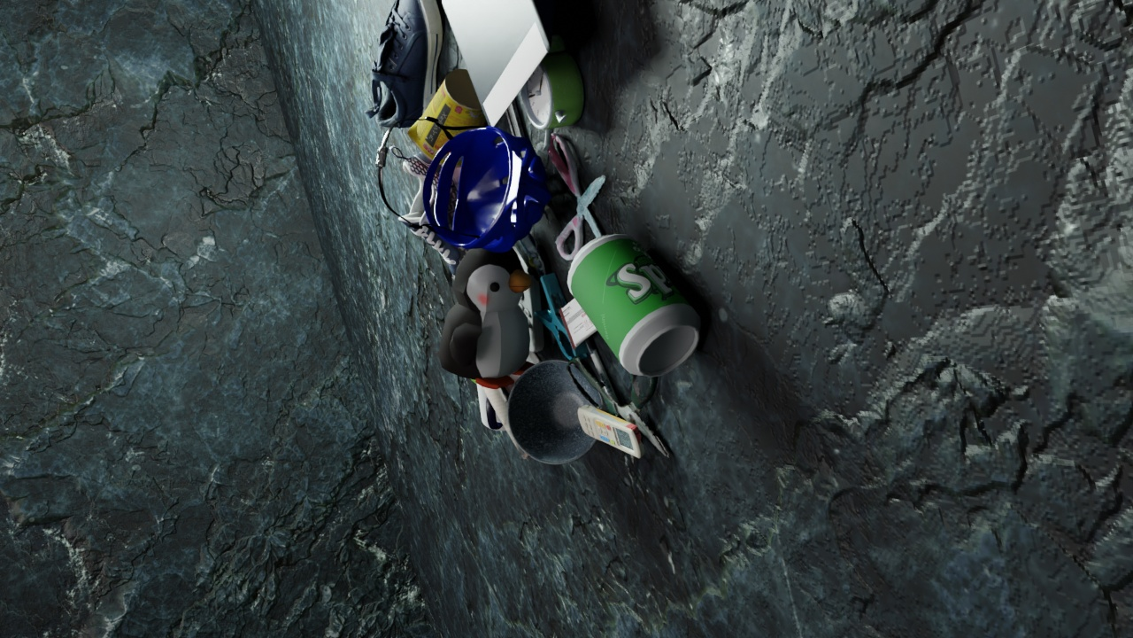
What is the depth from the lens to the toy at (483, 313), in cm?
111.3
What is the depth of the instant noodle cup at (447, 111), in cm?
113.8
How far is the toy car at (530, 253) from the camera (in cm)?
110.3
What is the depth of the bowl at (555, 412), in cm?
108.6
